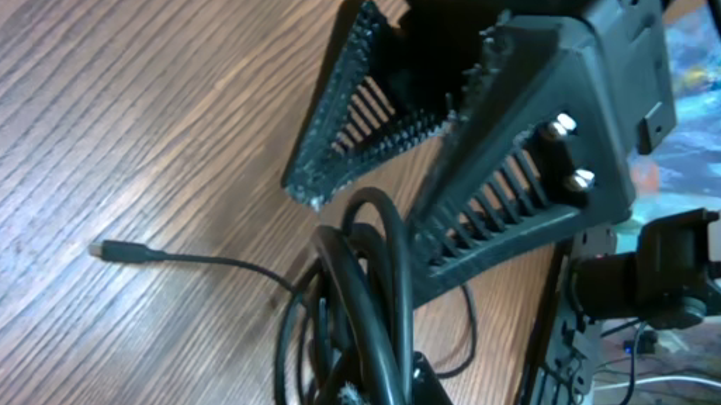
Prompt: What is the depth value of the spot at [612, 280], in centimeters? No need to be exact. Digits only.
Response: 41

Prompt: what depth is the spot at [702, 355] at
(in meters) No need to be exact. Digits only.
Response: 1.38

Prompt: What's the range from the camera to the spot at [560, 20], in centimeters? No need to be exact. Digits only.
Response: 10

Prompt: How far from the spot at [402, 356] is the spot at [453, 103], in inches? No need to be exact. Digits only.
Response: 5

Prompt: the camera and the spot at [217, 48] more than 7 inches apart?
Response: yep

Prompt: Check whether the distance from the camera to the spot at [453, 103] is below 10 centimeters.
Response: nope

